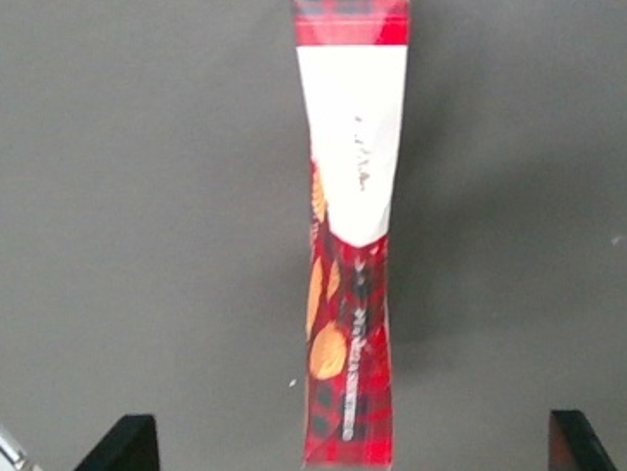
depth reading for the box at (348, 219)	0.26 m
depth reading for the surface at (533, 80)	0.33 m
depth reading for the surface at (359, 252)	0.27 m
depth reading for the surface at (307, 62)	0.24 m
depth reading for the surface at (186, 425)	0.44 m
